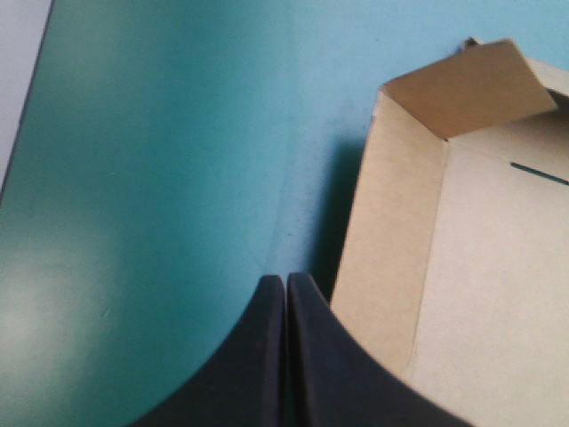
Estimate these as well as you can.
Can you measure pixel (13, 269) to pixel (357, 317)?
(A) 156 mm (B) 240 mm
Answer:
B
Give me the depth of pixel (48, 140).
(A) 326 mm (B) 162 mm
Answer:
A
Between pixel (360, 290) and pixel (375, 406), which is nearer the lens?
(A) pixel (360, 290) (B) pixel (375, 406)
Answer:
B
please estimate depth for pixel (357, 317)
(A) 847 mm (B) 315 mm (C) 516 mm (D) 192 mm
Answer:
B
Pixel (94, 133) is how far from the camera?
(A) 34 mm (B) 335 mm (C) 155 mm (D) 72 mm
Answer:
B
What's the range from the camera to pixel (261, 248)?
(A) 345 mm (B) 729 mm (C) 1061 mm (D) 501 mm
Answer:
A
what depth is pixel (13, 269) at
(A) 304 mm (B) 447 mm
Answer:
A
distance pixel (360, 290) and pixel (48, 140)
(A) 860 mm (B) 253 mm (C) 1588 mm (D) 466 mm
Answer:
B
